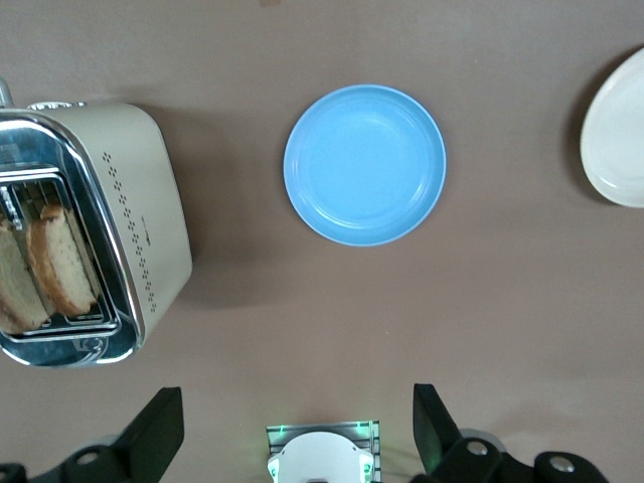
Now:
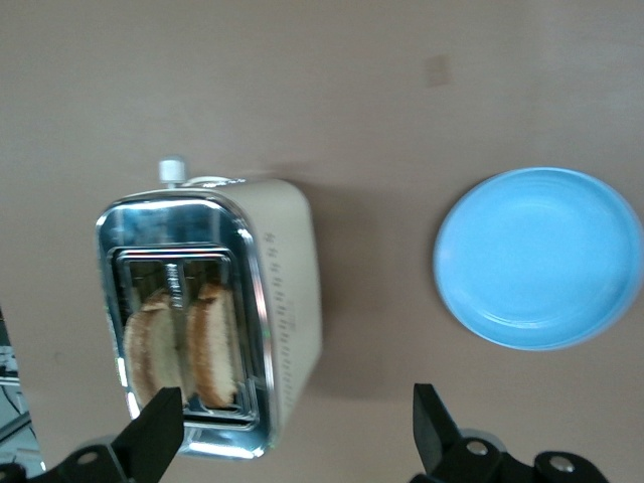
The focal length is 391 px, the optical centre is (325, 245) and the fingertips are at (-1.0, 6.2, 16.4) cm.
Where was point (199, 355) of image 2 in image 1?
[43, 267]
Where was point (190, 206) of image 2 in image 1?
[11, 128]
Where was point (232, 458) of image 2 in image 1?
[105, 362]
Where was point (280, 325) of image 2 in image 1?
[133, 239]
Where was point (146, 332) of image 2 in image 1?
out of view
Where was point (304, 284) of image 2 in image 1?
[158, 201]
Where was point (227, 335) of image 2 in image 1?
[75, 251]
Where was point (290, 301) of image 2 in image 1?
[140, 217]
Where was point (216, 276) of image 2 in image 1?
[57, 197]
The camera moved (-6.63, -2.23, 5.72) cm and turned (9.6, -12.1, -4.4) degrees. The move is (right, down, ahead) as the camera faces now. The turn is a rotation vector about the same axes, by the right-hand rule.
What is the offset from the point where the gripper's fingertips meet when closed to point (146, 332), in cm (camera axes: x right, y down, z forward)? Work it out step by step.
Same point in image 1: out of view, so can't triangulate
Depth ≈ 30.0 cm
Right of the camera = (x - centre x) * depth / focal length = (146 - 325) * 30.0 / 391 = -13.7 cm
Down from the camera = (y - centre y) * depth / focal length = (332 - 245) * 30.0 / 391 = 6.7 cm
From the fingertips = (right, down, depth) - fingertips = (-13.7, 6.7, 30.0) - (-1.0, 6.2, 16.4) = (-12.7, 0.5, 13.6) cm
Between the fingers? no
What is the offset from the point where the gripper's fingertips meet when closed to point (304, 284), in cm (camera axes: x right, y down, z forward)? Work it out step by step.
Same point in image 1: (158, 201)
Lens distortion: small
With the camera's turn undone = (158, 201) rotated by (-9.6, 12.1, 4.4) degrees = (251, 259)
Shift in x = 251 - 304 = -53 px
Pixels from centre = 251 - 325 = -74 px
Depth = (focal length * move right - pixels from centre * move ahead) / shift = (391 * (-6.63) - (-74) * 5.72) / (-53) = (-2592.33 - (-423.28)) / (-53) = -2169.05 / (-53) = 40.9 cm
Right of the camera = (x - centre x) * depth / focal length = (304 - 325) * 40.9 / 391 = -2.2 cm
Down from the camera = (y - centre y) * depth / focal length = (284 - 245) * 40.9 / 391 = 4.1 cm
From the fingertips = (right, down, depth) - fingertips = (-2.2, 4.1, 40.9) - (-1.0, 6.2, 16.4) = (-1.2, -2.1, 24.5) cm
Between the fingers? no
